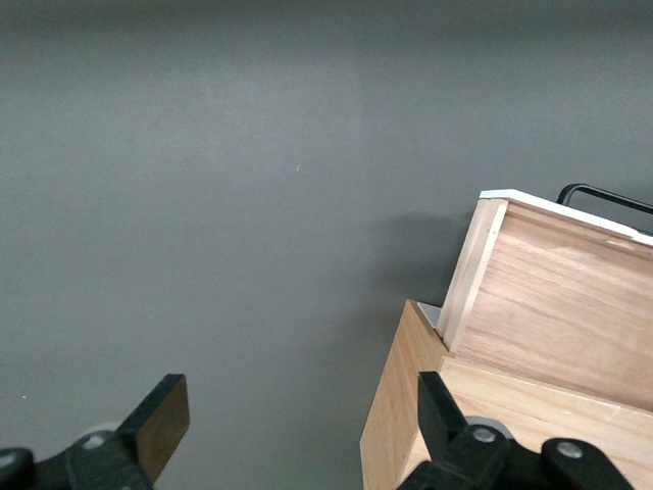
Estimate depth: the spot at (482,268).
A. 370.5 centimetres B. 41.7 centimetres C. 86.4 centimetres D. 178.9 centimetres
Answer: B. 41.7 centimetres
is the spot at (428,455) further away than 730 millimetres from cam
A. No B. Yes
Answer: A. No
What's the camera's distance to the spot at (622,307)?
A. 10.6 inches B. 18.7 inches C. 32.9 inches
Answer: B. 18.7 inches
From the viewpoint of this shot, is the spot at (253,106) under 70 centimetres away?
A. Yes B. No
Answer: A. Yes
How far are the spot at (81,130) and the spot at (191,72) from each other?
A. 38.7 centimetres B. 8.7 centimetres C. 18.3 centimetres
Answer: C. 18.3 centimetres
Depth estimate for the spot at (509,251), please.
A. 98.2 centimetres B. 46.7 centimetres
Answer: B. 46.7 centimetres
